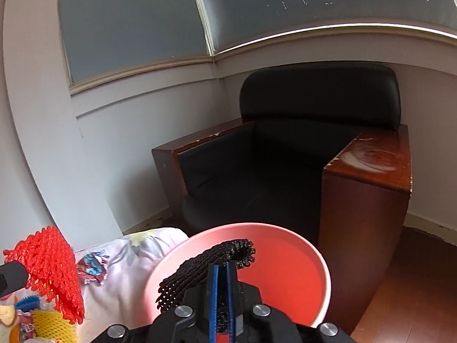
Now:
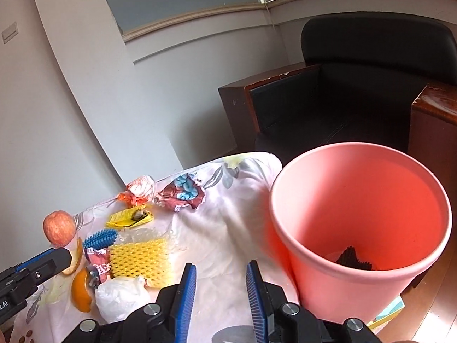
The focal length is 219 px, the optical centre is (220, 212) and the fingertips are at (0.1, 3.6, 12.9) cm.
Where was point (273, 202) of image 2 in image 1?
[148, 288]
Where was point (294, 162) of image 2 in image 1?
[178, 248]
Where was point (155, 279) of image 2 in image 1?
[65, 341]
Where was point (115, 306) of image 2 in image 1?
out of view
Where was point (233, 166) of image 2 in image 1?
[136, 244]
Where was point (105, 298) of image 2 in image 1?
out of view
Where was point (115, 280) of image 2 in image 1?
[35, 339]
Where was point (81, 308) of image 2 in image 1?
out of view
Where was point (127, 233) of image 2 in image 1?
[46, 301]
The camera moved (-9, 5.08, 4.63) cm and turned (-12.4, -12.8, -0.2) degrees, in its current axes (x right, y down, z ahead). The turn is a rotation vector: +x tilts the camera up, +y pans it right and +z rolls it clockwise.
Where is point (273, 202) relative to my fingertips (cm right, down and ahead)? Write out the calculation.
Match in image 1: (148, 288)
Lens distortion: too large to triangulate
Estimated depth ≈ 23.2 cm
Right of the camera = (x - centre x) × depth / focal length = (273 - 220) × 23.2 / 219 = 5.6 cm
Down from the camera = (y - centre y) × depth / focal length = (202 - 212) × 23.2 / 219 = -1.1 cm
From the fingertips = (right, down, depth) - fingertips = (5.6, -1.1, 23.2) - (0.1, 3.6, 12.9) = (5.5, -4.7, 10.3) cm
Between the fingers? no
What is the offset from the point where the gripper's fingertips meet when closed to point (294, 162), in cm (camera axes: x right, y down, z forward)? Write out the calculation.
Match in image 1: (178, 248)
Lens distortion: too large to triangulate
Estimated depth ≈ 27.8 cm
Right of the camera ≈ 10.0 cm
Down from the camera ≈ -6.7 cm
From the fingertips = (right, down, depth) - fingertips = (10.0, -6.7, 27.8) - (0.1, 3.6, 12.9) = (9.9, -10.3, 14.9) cm
Between the fingers? no
